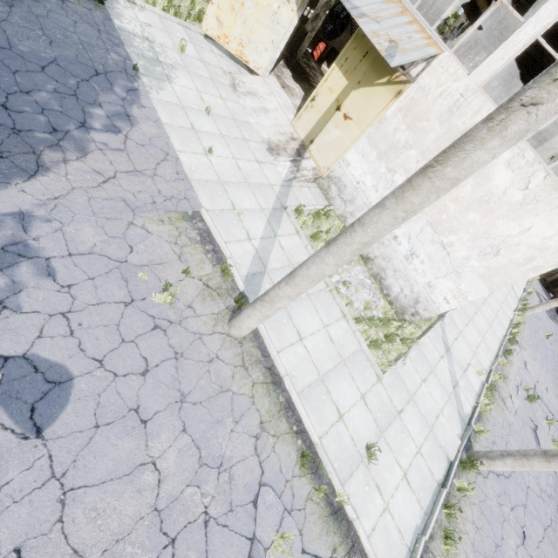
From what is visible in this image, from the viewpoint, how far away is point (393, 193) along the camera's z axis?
3137 mm

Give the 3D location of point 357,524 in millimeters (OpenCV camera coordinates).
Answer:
(1537, 4780, 5434)

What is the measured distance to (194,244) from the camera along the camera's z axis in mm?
6469

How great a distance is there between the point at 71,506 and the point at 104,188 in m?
5.42

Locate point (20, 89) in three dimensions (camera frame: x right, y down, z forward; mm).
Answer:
(-5407, -3967, 5836)

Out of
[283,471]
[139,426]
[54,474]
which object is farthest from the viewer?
[283,471]

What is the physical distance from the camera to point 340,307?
8.43m

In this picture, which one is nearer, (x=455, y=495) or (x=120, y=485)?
(x=120, y=485)

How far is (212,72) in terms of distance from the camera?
10773 millimetres

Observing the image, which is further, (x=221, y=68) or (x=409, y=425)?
(x=221, y=68)

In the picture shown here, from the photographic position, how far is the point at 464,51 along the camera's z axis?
22.9 m

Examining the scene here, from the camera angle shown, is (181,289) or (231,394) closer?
(231,394)

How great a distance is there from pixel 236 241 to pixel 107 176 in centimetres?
315

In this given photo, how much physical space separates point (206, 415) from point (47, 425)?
221 cm

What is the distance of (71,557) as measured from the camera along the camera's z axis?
3.34 meters

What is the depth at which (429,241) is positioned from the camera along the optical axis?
29.0 ft

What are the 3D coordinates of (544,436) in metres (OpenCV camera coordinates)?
(11.76, 6.97, 12.36)

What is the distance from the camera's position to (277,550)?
456cm

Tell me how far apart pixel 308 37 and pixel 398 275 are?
14353mm

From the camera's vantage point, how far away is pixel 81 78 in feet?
22.7

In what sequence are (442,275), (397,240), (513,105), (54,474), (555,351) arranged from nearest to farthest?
(513,105) < (54,474) < (442,275) < (397,240) < (555,351)

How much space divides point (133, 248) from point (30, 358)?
241 centimetres

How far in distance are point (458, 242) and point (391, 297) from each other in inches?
111
